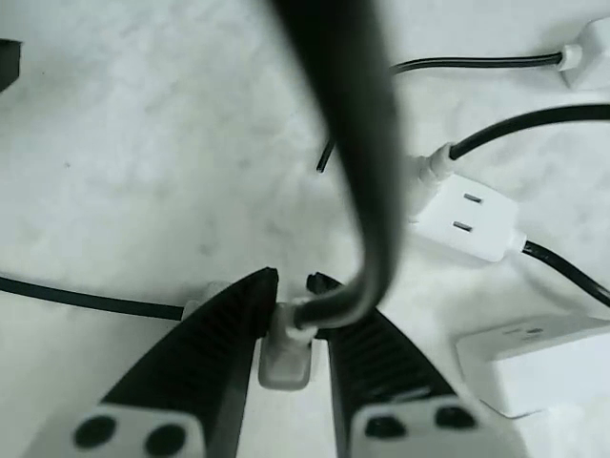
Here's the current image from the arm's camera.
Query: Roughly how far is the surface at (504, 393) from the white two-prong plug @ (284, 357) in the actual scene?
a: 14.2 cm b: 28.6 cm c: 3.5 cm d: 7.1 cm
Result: d
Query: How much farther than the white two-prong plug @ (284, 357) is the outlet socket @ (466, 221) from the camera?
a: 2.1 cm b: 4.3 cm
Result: b
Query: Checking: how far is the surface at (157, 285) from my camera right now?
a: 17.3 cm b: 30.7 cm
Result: a
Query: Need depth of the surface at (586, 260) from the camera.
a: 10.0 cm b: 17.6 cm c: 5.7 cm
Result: b
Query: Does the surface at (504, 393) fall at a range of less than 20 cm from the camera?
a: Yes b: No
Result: a
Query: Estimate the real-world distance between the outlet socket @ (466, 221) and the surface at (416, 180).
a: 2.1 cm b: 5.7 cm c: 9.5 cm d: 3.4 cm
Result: d
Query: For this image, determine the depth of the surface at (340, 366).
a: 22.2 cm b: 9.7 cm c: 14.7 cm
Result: b
